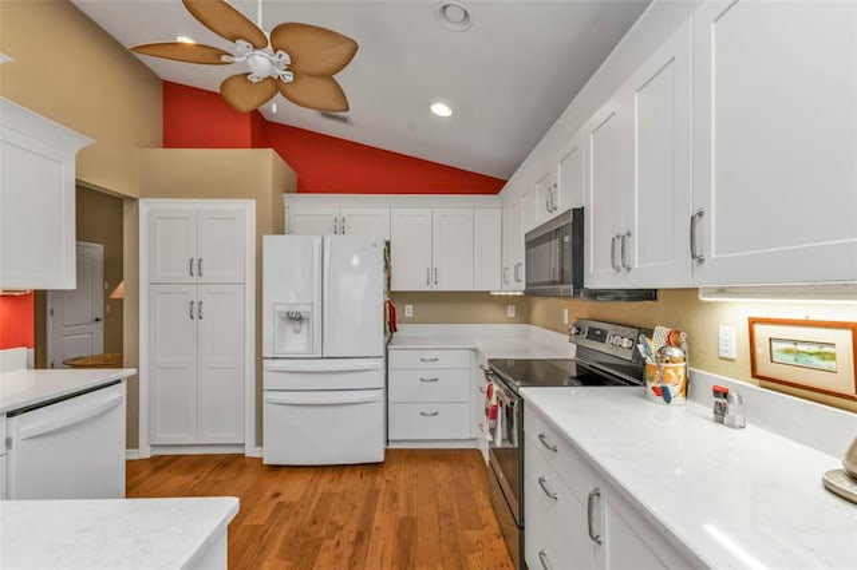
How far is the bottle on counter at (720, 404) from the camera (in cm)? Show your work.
Opposite edges: (720, 385), (720, 423)
Physical size ≈ 12.7 cm
Size in the image = 423 − 385 = 38 px
Focal length ≈ 410 px
Distance = focal length × physical size / size in the image = 410 × 12.7 / 38 = 137.0 cm
